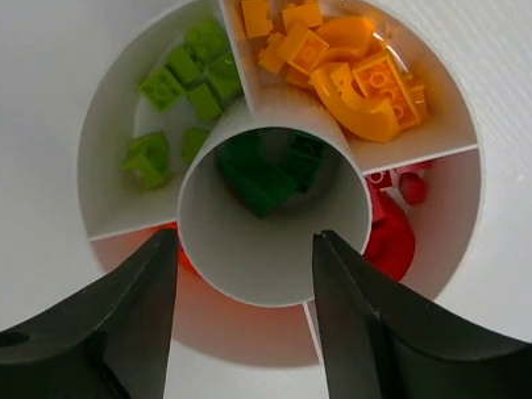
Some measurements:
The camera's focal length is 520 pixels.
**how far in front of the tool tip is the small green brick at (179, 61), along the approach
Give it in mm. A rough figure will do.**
108

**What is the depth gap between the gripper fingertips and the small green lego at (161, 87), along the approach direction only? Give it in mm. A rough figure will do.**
100

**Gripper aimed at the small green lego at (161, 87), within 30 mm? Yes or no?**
No.

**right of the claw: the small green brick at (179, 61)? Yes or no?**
No.

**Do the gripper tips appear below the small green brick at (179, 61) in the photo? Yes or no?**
Yes.

